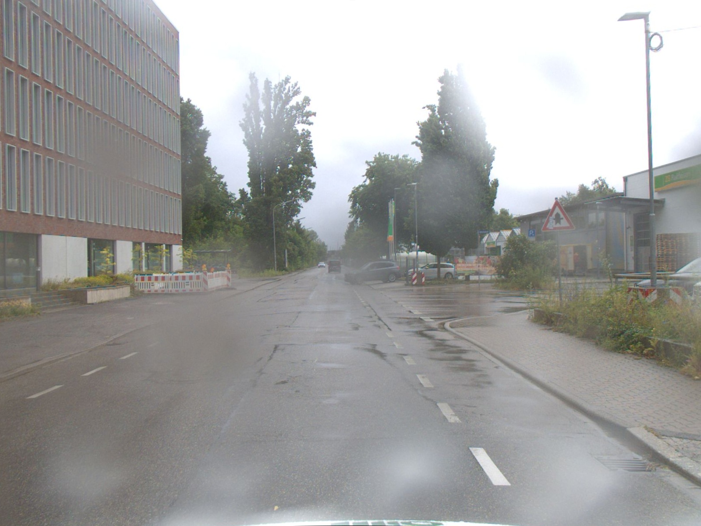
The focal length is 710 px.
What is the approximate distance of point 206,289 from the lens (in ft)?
128

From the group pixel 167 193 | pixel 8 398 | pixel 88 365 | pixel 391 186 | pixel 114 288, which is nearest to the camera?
pixel 8 398

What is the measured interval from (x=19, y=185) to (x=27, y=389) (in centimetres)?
2635

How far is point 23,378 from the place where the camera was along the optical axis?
12.0m

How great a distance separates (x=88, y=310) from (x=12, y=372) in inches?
753

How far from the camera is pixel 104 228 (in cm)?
4473

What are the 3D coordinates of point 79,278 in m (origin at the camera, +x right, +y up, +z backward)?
(-15.68, -0.85, -40.93)

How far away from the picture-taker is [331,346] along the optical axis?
13794 mm

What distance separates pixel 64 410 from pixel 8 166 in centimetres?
2838

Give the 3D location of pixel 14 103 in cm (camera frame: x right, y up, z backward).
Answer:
(-1598, 721, -3355)

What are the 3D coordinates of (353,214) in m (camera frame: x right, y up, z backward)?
(0.30, 4.94, -75.04)

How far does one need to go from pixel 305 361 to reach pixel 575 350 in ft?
15.3

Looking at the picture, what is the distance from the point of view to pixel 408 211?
2830 inches

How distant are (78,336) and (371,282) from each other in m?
36.7

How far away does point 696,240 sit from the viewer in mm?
47809

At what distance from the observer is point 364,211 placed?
2845 inches

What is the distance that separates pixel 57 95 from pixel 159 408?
34752 millimetres

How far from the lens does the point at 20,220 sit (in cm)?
3398

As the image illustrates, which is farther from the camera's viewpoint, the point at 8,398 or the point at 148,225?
the point at 148,225

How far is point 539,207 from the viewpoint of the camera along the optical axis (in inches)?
699

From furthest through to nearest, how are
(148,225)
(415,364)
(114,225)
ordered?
(148,225) > (114,225) > (415,364)

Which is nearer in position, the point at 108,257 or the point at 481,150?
the point at 108,257

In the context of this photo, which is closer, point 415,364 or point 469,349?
point 415,364
